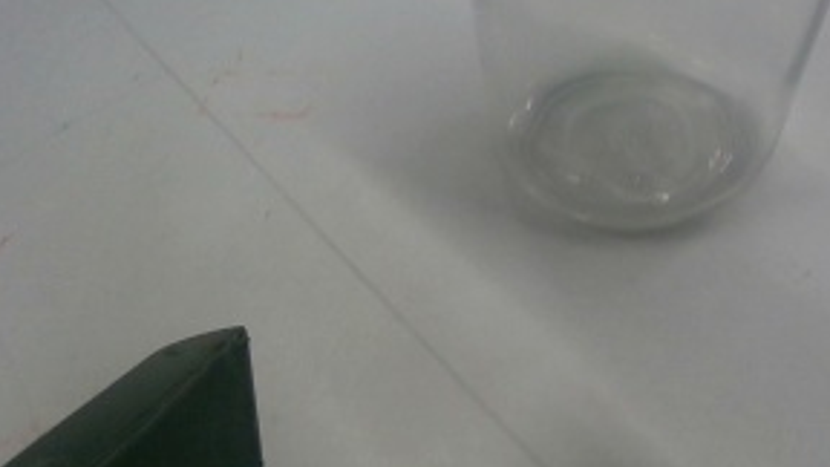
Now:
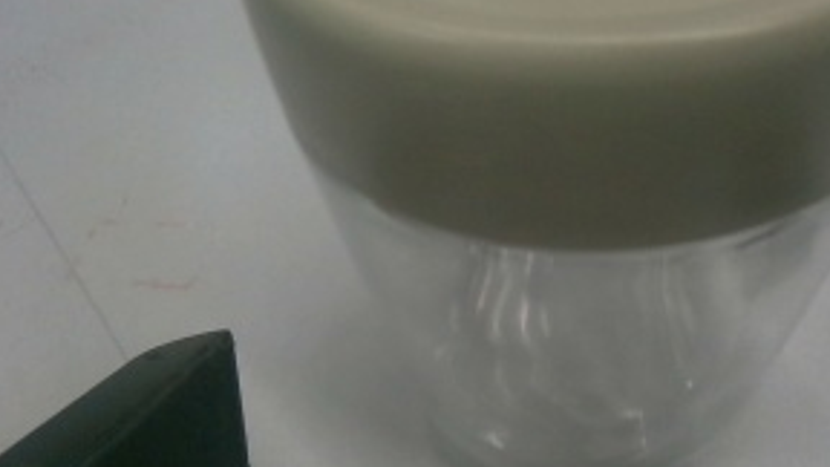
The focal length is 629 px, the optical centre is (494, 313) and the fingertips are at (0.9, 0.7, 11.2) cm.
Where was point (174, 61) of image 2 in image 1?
out of view
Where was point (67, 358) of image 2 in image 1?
[210, 169]
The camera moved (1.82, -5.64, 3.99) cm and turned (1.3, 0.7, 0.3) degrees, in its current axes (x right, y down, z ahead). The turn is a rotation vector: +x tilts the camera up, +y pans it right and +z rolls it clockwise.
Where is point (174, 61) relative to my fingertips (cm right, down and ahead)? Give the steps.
In image 1: out of view, so can't triangulate
Depth by eye ≈ 24.0 cm
Right of the camera = (x - centre x) × depth / focal length = (174 - 494) × 24.0 / 629 = -12.2 cm
Down from the camera = (y - centre y) × depth / focal length = (61 - 313) × 24.0 / 629 = -9.6 cm
Offset = (right, down, depth) - fingertips = (-12.2, -9.6, 24.0) - (0.9, 0.7, 11.2) = (-13.1, -10.3, 12.8) cm
Would closing now pinch that exact spot? no
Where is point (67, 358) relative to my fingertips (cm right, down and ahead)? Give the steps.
In image 1: (210, 169)
Lens distortion: small
With the camera's turn undone = (210, 169) rotated by (-1.3, -0.7, -0.3) degrees = (201, 185)
Disparity in y = 185 - 358 = -173 px
Pixels from centre = 185 - 313 = -128 px
Depth = (focal length × move down - pixels from centre × move ahead) / disparity = (629 × (-5.64) - (-128) × 3.99) / (-173) = (-3547.56 - (-510.72)) / (-173) = -3036.84 / (-173) = 17.6 cm
Right of the camera ≈ -12.1 cm
Down from the camera ≈ 1.3 cm
Offset = (right, down, depth) - fingertips = (-12.1, 1.3, 17.6) - (0.9, 0.7, 11.2) = (-13.0, 0.6, 6.4) cm
Would closing now pinch that exact spot? no
